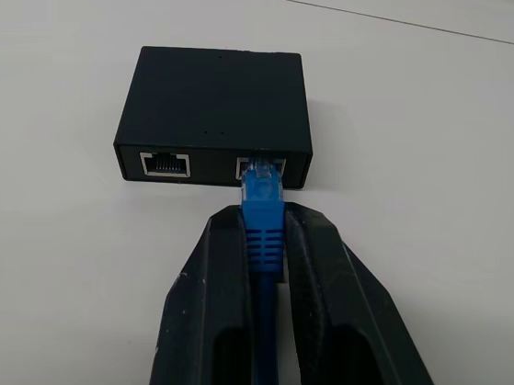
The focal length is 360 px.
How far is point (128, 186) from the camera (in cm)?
11.4
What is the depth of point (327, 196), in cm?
11.6
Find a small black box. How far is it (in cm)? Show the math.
Location: (210, 100)
Edge pixels: (122, 112), (309, 122)
Size in pixels = sqrt((309 - 122)**2 + (122 - 112)**2) = 187 px
Physical size ~ 5.5 cm
Depth = focal length * physical size / size in pixels = 360 * 5.5 / 187 = 10.6 cm
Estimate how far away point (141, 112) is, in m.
0.107
